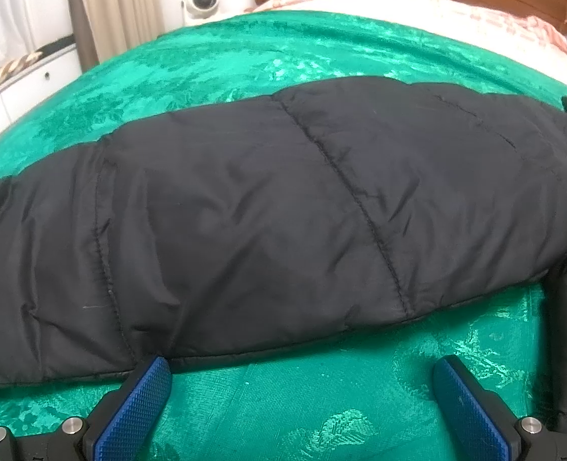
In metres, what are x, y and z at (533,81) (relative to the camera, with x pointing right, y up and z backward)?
(0.557, 0.367, -0.472)

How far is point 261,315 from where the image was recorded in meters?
0.09

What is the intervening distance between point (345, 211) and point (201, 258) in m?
0.05

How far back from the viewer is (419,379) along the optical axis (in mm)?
89

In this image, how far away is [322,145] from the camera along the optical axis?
13.4 cm

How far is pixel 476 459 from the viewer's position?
5.4 centimetres

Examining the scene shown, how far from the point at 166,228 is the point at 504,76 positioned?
0.62m

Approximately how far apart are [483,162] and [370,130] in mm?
59

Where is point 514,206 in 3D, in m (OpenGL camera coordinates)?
(0.098, 0.014, -0.106)

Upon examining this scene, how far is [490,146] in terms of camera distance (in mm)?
136

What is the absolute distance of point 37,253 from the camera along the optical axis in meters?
0.10

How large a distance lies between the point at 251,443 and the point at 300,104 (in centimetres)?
16.7

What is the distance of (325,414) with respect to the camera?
84 millimetres

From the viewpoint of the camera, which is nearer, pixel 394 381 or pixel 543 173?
pixel 394 381

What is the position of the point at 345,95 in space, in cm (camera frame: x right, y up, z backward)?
(3.7, 8.4, -17.6)

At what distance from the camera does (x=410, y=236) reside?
3.90 inches

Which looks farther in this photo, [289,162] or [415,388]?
[289,162]

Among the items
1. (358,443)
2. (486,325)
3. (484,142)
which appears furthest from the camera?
(484,142)

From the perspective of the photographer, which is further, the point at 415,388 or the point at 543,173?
the point at 543,173

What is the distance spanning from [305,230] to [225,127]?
0.08m

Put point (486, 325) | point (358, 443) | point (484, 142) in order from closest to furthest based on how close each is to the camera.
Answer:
point (358, 443)
point (486, 325)
point (484, 142)

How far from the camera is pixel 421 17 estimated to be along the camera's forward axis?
1012 mm

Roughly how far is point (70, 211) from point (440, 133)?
0.605 feet
